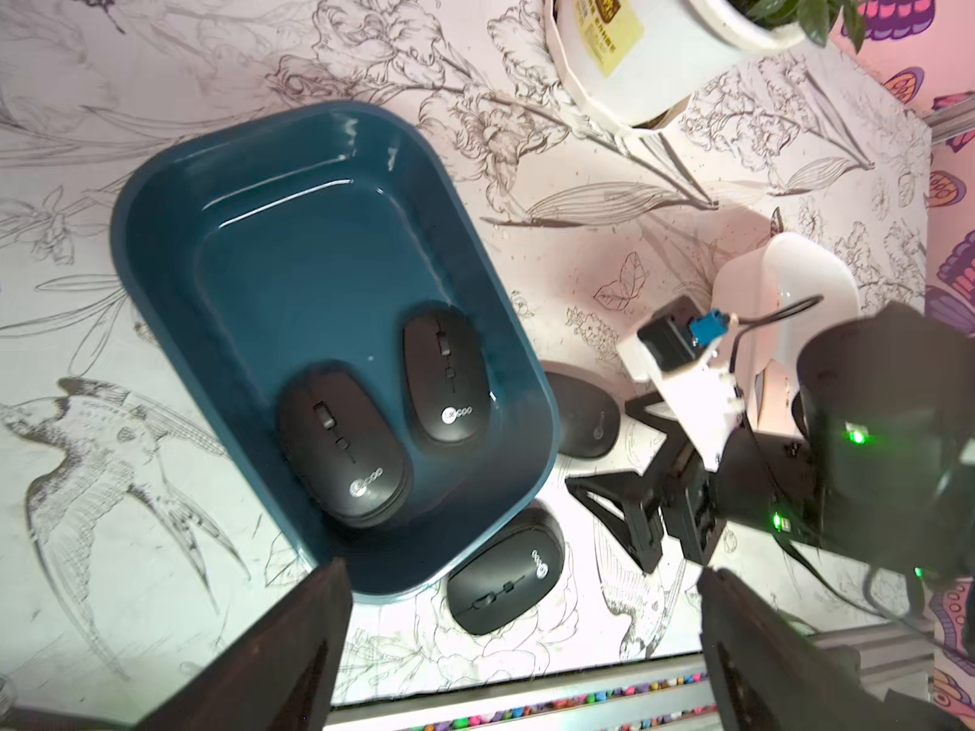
Input: Camera's-eye view: which sideways move, left or right, would carry the gripper clear of the yellow label near (604,34)?
Output: Left
Input: In the camera view, which side of the yellow label near (604,34), left or right, faces toward the gripper?
Output: Left
